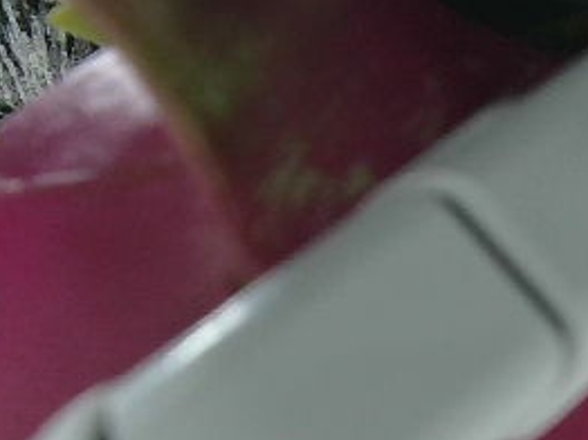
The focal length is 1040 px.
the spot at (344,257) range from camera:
6 centimeters
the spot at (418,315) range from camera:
6 centimeters
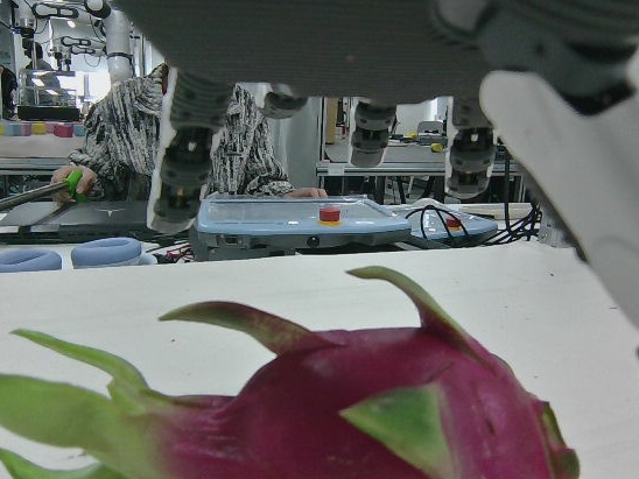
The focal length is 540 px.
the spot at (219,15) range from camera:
8 centimeters
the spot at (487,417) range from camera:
16 centimeters
